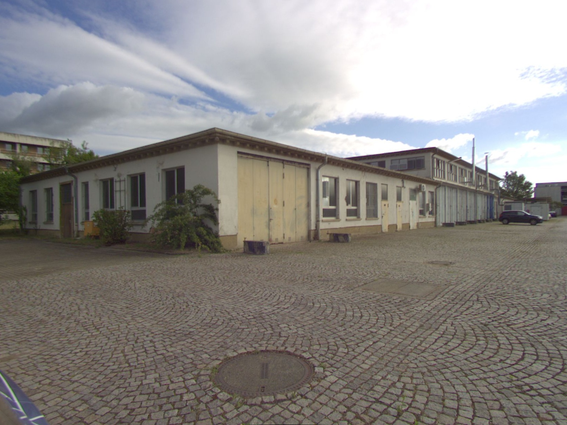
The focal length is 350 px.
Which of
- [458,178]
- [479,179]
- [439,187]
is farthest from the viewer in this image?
[479,179]

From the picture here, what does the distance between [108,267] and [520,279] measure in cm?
998

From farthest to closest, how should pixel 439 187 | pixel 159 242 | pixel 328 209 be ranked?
pixel 439 187 → pixel 328 209 → pixel 159 242

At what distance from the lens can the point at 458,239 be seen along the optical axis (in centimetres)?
1920

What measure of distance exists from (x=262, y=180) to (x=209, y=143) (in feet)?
9.46

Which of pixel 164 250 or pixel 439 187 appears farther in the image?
pixel 439 187

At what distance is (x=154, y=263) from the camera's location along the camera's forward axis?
1024 centimetres

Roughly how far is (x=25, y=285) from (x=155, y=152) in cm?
841

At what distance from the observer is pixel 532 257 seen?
38.0ft

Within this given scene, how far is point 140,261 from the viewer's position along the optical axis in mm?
10699

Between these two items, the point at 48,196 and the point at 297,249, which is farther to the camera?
the point at 48,196

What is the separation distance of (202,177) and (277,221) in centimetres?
394

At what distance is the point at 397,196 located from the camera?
1045 inches

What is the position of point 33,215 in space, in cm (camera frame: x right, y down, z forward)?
(-1833, 21, 2620)

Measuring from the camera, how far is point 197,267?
9630 millimetres

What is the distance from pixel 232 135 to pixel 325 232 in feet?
25.9

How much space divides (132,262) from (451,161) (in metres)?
35.1

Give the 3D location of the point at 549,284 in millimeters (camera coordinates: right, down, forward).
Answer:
(5188, 1355, 6820)

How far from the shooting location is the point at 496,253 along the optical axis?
12.6 meters

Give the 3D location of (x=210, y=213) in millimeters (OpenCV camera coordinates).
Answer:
(-2663, 33, 12971)

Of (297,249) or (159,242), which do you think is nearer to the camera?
(159,242)

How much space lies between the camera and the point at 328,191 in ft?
60.7

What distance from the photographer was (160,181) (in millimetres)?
15095
